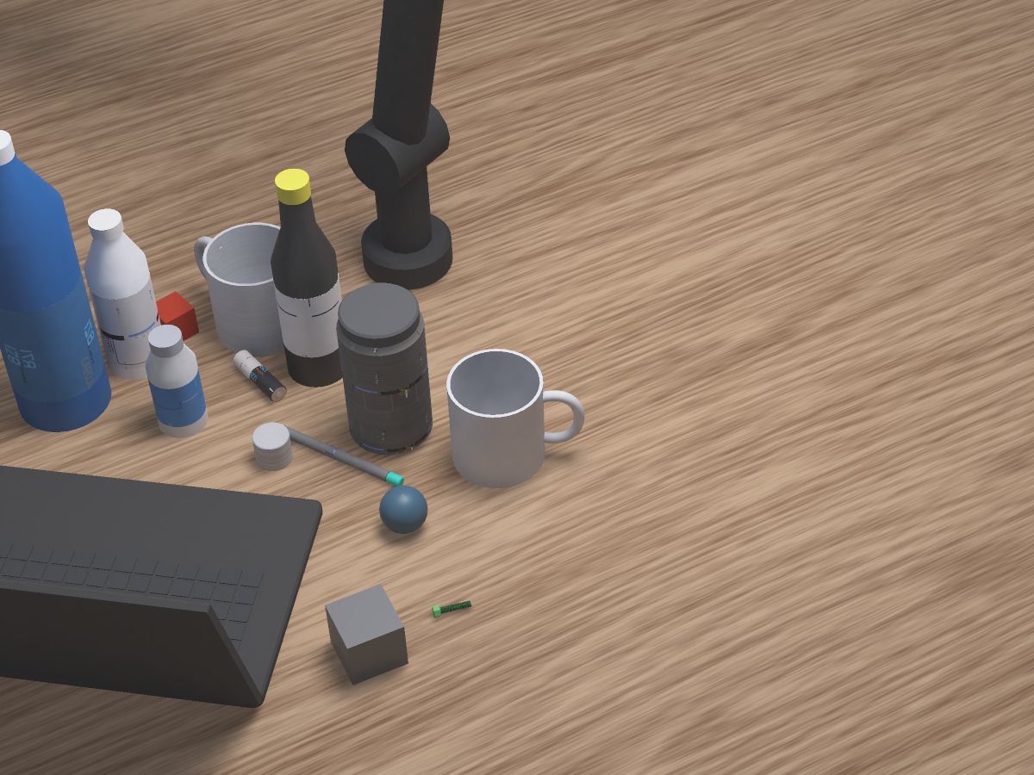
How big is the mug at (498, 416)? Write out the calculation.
True span ≈ 11.9 cm
Edges: (451, 369), (543, 461)
Span in pixels = √((543 − 451)² + (461 − 369)²) = 130 px
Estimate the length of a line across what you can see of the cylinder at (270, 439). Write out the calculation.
True span ≈ 4.4 cm
Edges: (268, 422), (276, 470)
Span in pixels = √((276 − 268)² + (470 − 422)²) = 49 px
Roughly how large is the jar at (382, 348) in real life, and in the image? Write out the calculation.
True span ≈ 16.2 cm
Edges: (374, 283), (396, 453)
Span in pixels = √((396 − 374)² + (453 − 283)²) = 171 px
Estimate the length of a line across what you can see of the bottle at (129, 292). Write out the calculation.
True span ≈ 5.6 cm
Edges: (92, 301), (152, 287)
Span in pixels = √((152 − 92)² + (301 − 287)²) = 62 px
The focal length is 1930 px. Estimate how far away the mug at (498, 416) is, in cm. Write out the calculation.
Depth = focal length × true span ÷ span in pixels = 1930 × 11.9 ÷ 130 = 176.7 cm
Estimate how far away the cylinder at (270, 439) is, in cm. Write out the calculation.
Depth = focal length × true span ÷ span in pixels = 1930 × 4.4 ÷ 49 = 173.3 cm
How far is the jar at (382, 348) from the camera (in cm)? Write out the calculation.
Depth = focal length × true span ÷ span in pixels = 1930 × 16.2 ÷ 171 = 182.8 cm
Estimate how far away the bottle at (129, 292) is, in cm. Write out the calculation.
Depth = focal length × true span ÷ span in pixels = 1930 × 5.6 ÷ 62 = 174.3 cm
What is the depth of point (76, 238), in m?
2.01
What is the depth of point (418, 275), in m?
1.92
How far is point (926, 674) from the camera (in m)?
1.59
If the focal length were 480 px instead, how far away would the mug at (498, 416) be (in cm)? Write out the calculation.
Depth = focal length × true span ÷ span in pixels = 480 × 11.9 ÷ 130 = 43.9 cm
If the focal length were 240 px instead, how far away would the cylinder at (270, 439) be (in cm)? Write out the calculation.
Depth = focal length × true span ÷ span in pixels = 240 × 4.4 ÷ 49 = 21.6 cm
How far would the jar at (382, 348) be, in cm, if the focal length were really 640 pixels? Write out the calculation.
Depth = focal length × true span ÷ span in pixels = 640 × 16.2 ÷ 171 = 60.6 cm
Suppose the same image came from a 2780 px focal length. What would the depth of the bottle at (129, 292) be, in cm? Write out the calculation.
Depth = focal length × true span ÷ span in pixels = 2780 × 5.6 ÷ 62 = 251.1 cm
